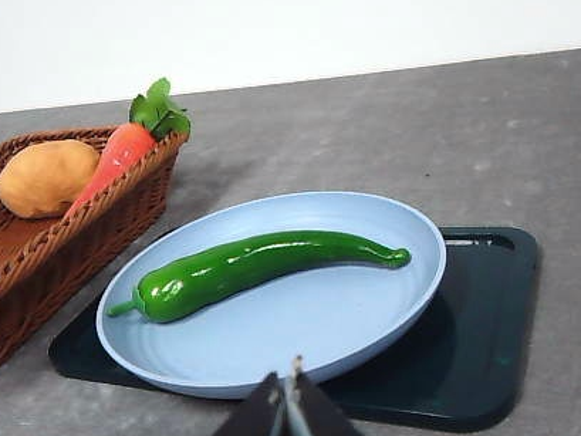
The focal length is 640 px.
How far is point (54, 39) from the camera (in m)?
0.859
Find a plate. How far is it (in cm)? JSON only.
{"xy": [335, 315], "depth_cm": 35.7}
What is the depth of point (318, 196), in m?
0.428
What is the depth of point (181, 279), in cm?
37.3
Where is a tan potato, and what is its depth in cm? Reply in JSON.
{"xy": [44, 175], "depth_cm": 50.9}
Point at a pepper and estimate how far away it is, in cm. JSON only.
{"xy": [212, 274], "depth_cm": 37.8}
